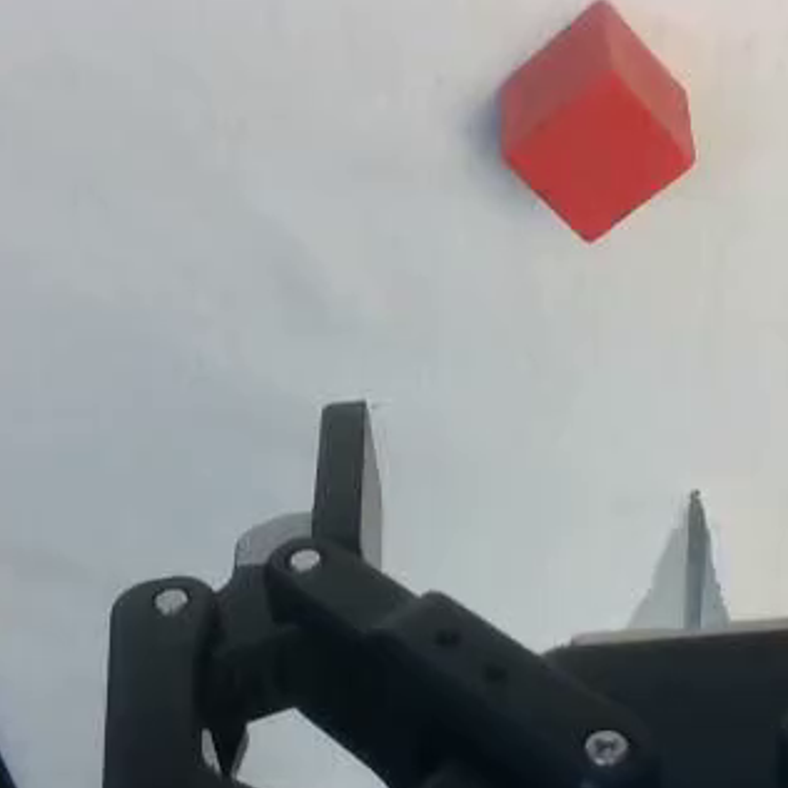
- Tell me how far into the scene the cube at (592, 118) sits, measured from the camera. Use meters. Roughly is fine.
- About 0.51 m.
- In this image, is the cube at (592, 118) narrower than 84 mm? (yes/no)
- Yes.
